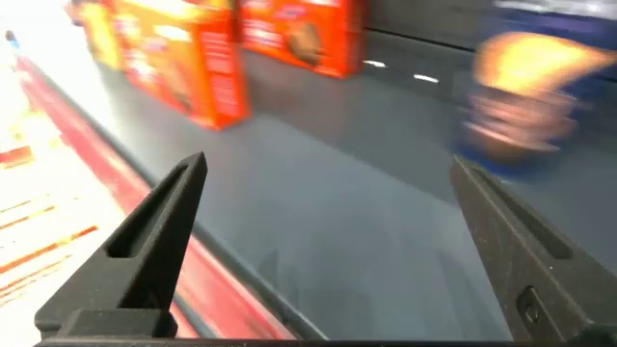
Along the camera's viewing axis, pixel (512, 161) is 256 mm out.
From where the picture was taken, pixel (327, 19) is about 384 mm away.
From the camera's viewpoint, the farther of pixel (385, 306) and pixel (262, 214) is pixel (262, 214).
Relative to the camera, pixel (294, 19) sits at a depth of 402 mm.
The actual distance between pixel (327, 19) and pixel (385, 306) is close to 333 mm.
